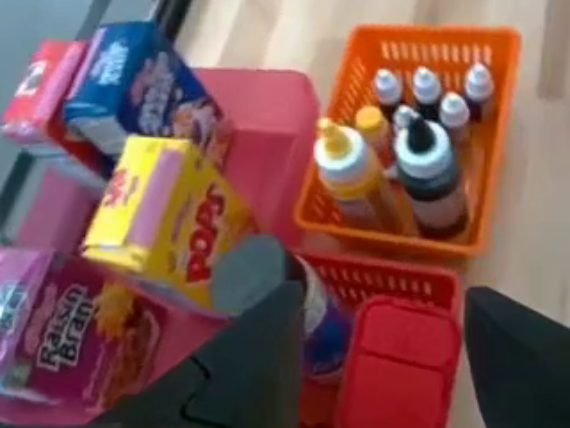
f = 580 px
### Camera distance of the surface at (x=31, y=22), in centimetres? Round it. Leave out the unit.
203

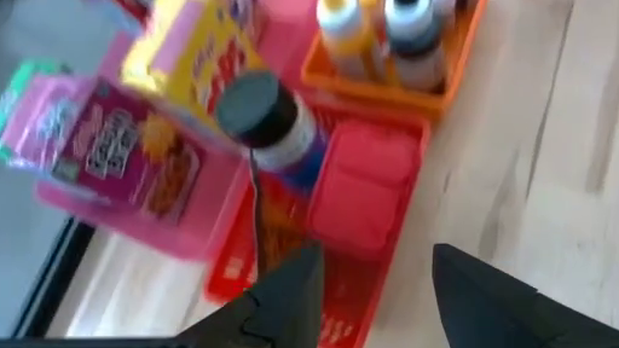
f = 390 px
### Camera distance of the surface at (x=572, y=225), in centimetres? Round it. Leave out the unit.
24

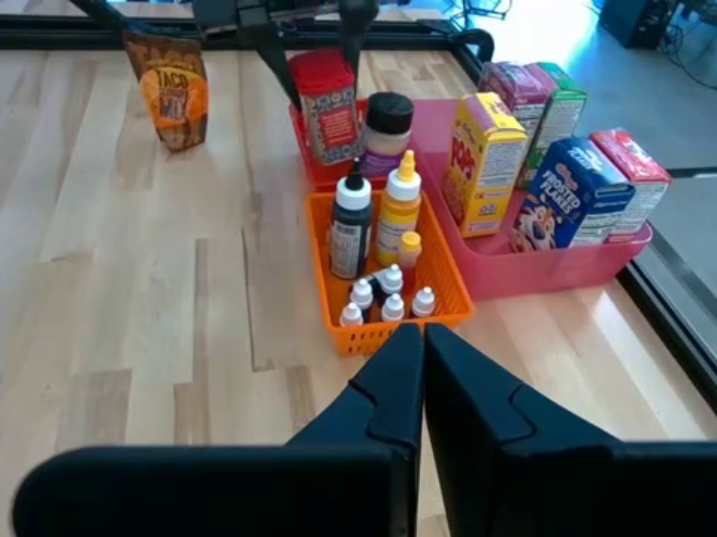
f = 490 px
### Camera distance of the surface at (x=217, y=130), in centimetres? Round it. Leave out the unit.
60

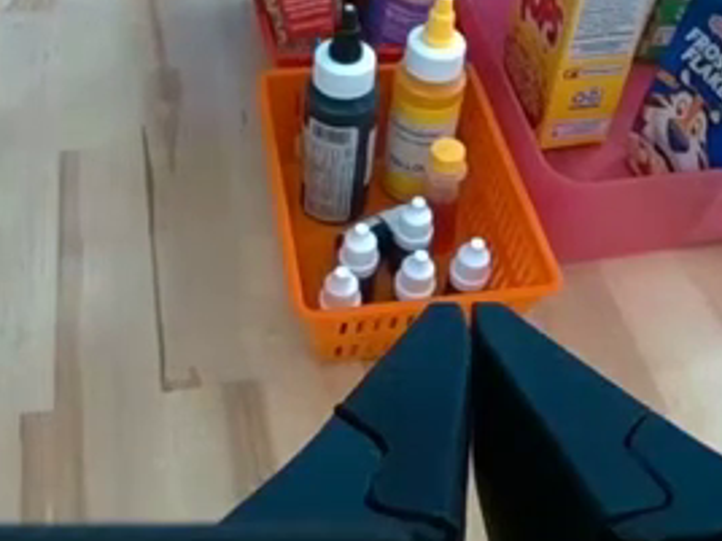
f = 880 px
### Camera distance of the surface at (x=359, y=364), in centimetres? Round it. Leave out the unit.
40

